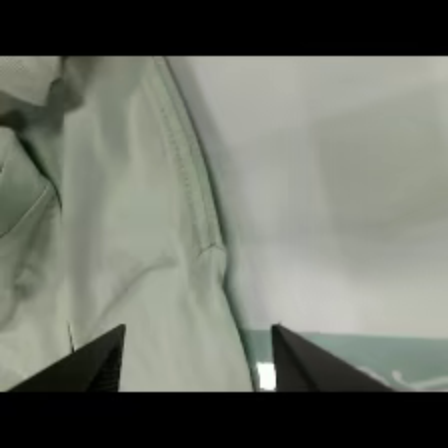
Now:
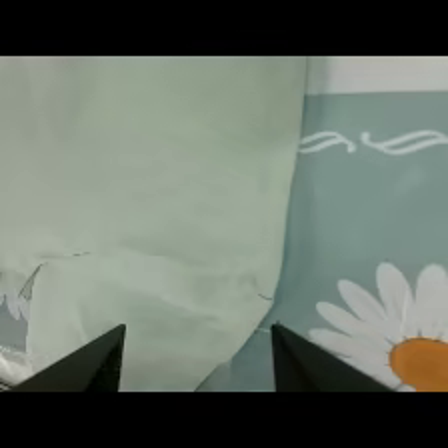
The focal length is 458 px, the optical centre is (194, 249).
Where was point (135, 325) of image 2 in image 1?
out of view
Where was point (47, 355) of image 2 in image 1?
out of view
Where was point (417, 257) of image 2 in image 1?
out of view
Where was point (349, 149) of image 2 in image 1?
hidden
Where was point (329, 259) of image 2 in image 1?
out of view
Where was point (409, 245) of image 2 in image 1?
out of view
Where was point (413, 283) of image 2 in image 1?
out of view
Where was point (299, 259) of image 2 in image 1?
out of view
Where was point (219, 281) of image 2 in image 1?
out of view
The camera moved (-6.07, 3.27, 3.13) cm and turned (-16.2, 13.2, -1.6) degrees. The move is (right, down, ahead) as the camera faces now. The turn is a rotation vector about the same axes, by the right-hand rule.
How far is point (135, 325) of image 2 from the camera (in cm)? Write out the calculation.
In image 1: out of view, so can't triangulate
Depth ≈ 32.4 cm
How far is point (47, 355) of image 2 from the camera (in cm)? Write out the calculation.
In image 1: out of view, so can't triangulate
Depth ≈ 36.5 cm
